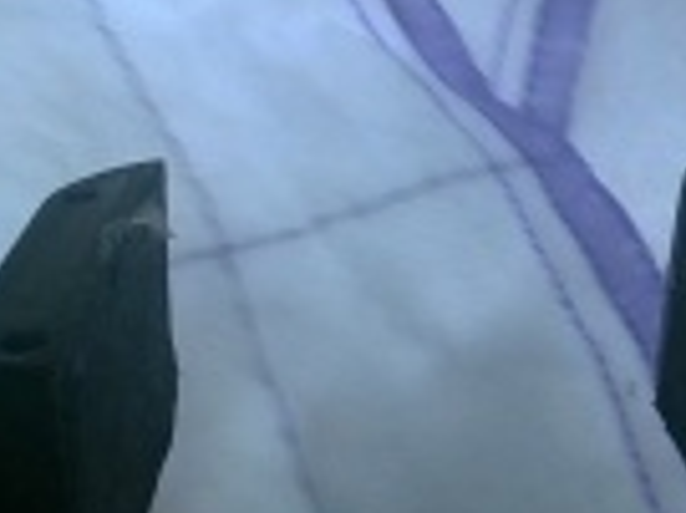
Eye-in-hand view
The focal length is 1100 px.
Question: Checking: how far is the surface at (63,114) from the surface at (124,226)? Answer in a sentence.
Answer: They're about 64 millimeters apart.

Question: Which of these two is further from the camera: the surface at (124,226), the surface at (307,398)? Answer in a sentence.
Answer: The farther one is the surface at (307,398).

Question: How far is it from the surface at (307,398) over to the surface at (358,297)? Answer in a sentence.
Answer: They're about 16 millimeters apart.

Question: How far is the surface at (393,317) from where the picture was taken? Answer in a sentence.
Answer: That's 137 millimeters.

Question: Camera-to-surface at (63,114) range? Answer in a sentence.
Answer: I'd estimate 147 millimeters.

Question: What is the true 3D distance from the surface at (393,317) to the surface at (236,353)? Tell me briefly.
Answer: roughly 21 millimeters

